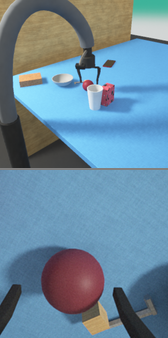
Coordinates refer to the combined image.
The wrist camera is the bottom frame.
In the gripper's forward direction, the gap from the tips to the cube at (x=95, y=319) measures 2.5 cm.
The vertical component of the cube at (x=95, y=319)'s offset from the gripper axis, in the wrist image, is 6.4 cm down.
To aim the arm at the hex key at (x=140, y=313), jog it 9.7 cm to the right and 7.2 cm down.
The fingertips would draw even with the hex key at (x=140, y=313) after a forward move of 4.3 cm.
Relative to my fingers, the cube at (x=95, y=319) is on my right.
